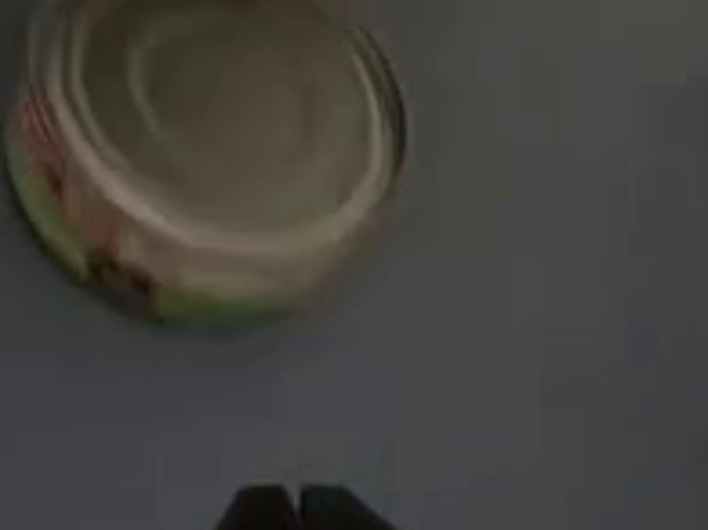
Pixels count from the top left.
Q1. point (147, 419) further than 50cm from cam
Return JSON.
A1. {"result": false}

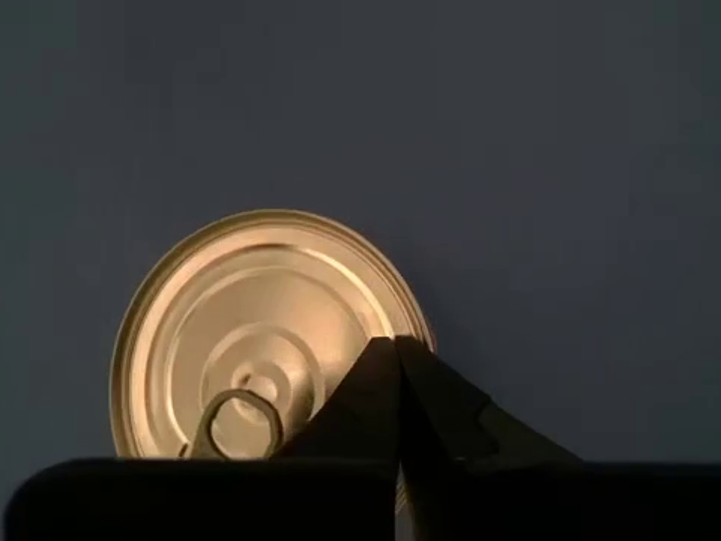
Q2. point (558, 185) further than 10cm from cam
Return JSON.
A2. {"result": true}

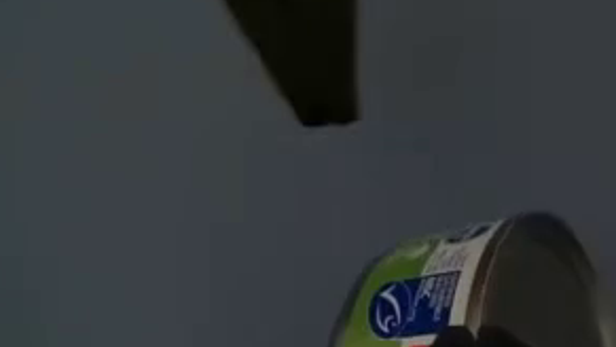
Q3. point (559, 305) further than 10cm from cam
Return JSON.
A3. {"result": true}

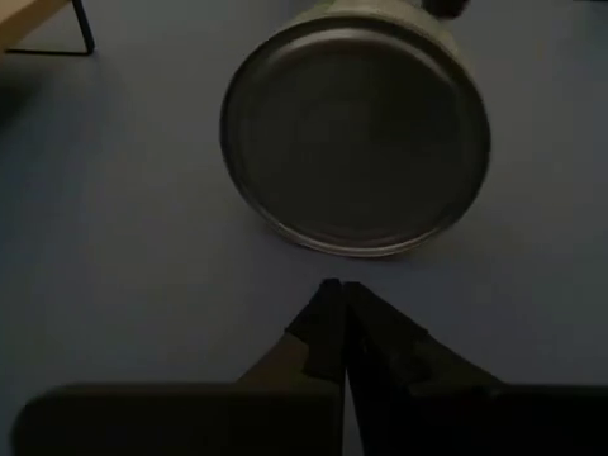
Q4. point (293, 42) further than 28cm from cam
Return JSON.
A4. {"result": false}

